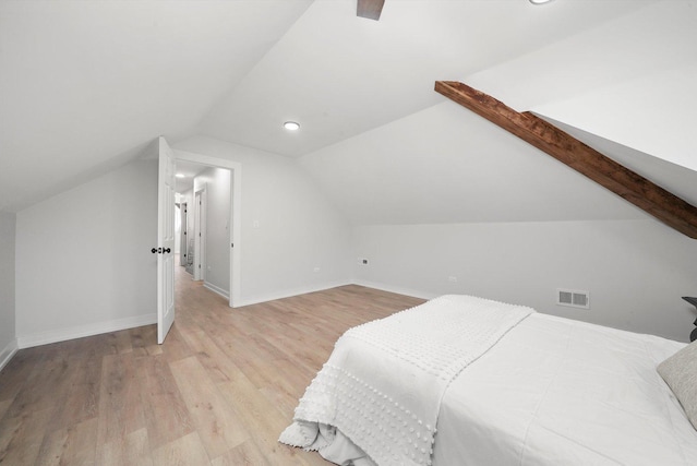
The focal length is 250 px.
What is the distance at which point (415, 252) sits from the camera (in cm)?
435

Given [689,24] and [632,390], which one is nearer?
[632,390]

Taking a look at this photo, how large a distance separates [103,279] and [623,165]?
504 centimetres

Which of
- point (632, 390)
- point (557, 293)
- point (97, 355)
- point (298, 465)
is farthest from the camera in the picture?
point (557, 293)

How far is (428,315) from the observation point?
169 centimetres

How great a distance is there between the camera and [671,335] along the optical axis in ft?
8.10

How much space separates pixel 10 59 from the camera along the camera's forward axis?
2.73 feet

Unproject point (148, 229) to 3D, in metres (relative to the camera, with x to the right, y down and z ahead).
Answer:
(-2.36, -0.04, 2.95)

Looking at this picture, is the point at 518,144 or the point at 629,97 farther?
the point at 518,144

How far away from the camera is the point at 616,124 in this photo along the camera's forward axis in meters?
1.69

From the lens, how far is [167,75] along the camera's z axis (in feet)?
4.84

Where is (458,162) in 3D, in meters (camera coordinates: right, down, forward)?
(1.26, -0.81, 2.87)

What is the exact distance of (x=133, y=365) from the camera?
206 centimetres

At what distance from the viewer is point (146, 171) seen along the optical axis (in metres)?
2.92

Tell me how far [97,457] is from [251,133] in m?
3.08

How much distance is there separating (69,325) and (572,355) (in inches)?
162

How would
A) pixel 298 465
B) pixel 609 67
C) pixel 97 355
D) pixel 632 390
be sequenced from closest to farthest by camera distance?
pixel 632 390, pixel 298 465, pixel 609 67, pixel 97 355

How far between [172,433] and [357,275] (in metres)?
4.05

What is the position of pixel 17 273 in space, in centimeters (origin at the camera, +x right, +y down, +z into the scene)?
(-304, 37, 229)

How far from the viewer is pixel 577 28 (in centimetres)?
151

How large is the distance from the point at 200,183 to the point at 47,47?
5.10 meters

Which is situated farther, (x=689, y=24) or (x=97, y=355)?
(x=97, y=355)

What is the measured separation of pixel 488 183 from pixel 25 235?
15.6 feet
